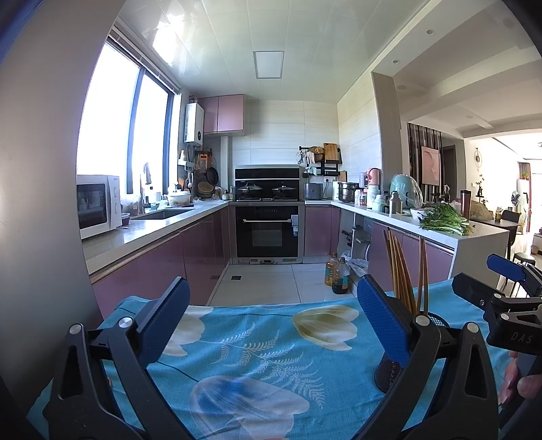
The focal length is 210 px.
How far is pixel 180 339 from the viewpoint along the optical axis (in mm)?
302

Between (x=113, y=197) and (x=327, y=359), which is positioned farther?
(x=113, y=197)

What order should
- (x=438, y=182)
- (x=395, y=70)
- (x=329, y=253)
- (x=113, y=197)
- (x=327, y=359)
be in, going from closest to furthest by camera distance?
(x=327, y=359)
(x=113, y=197)
(x=395, y=70)
(x=329, y=253)
(x=438, y=182)

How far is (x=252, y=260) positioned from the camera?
8.437ft

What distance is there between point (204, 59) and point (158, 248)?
1863 millimetres

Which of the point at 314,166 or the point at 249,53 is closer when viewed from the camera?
the point at 249,53

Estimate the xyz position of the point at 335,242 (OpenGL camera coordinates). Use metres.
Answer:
(0.745, -0.291, -2.431)

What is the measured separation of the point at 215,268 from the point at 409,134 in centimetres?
380.3

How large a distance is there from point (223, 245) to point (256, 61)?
78.86 inches

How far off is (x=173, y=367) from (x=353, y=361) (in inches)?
10.67

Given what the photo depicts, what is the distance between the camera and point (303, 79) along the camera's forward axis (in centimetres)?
211.0

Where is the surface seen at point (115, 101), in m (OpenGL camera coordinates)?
(-1.242, 0.923, -1.084)

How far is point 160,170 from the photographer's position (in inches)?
82.83

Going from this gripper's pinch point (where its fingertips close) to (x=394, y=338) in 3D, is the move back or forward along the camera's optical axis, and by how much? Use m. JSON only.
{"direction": "back", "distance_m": 0.065}

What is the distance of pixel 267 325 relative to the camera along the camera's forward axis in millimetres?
331

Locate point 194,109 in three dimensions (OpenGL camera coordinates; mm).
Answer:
(-995, 1366, -2228)

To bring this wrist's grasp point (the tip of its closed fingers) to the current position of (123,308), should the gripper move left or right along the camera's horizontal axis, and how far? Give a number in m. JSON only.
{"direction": "left", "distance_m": 0.337}

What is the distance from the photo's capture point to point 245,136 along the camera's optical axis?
2.883 m

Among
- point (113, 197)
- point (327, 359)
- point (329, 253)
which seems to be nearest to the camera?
point (327, 359)

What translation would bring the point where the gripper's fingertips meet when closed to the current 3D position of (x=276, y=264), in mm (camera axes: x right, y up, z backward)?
(37, -536, -2449)

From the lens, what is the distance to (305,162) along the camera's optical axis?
9.497 feet

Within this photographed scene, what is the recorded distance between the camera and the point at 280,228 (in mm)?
2507

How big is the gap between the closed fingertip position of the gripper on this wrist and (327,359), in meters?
0.224

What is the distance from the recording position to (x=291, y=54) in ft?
5.091

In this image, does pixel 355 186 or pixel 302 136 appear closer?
pixel 355 186

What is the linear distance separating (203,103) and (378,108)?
2.276 metres

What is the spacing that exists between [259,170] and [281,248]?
1.100 m
